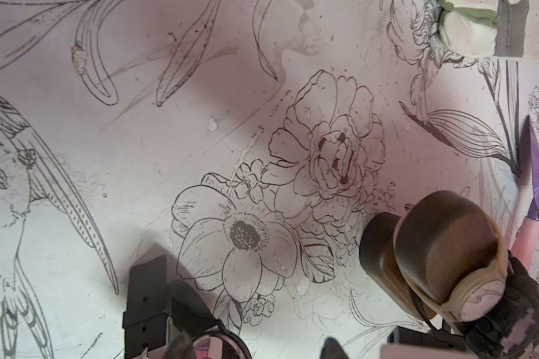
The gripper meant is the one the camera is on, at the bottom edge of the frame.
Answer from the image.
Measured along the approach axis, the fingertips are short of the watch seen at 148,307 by 47 millimeters.
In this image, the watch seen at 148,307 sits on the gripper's left.
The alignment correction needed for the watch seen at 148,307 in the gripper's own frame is 48 millimeters left and 35 millimeters down.
